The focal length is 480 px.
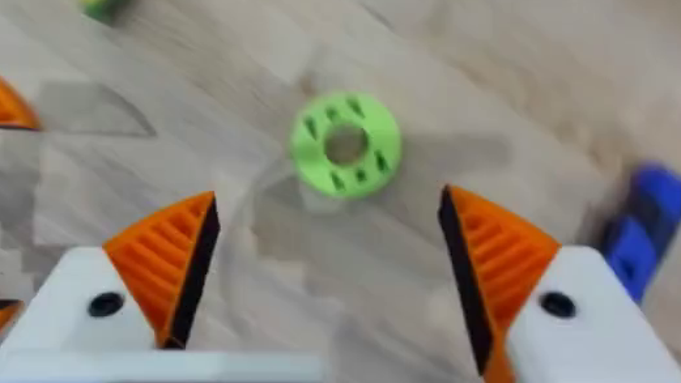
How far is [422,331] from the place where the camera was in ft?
1.40

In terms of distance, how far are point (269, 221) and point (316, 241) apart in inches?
1.73

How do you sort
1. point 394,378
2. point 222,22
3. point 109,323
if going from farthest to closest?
point 394,378 > point 222,22 > point 109,323

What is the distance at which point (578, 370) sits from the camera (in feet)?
0.38

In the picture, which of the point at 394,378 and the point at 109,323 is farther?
the point at 394,378

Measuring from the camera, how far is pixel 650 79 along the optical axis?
0.42m

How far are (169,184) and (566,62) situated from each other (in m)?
0.35

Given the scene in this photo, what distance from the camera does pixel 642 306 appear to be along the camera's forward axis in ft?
1.42

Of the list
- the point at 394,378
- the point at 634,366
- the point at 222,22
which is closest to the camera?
the point at 634,366

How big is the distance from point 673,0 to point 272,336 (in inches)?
17.65

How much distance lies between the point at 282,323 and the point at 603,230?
0.933 feet

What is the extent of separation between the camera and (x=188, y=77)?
0.40 m

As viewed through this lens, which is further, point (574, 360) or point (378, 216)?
point (378, 216)

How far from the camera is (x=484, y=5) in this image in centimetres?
40.7

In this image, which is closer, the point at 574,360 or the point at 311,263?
the point at 574,360

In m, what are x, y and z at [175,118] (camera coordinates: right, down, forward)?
(-0.140, -0.062, 0.399)

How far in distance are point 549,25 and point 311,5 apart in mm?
202

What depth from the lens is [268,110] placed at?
1.322 ft

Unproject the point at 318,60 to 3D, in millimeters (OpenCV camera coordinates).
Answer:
(-19, -111, 402)

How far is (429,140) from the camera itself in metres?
0.41

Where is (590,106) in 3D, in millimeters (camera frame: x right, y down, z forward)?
(213, -73, 417)

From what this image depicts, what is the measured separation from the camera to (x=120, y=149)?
1.310ft

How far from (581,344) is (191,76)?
358 millimetres
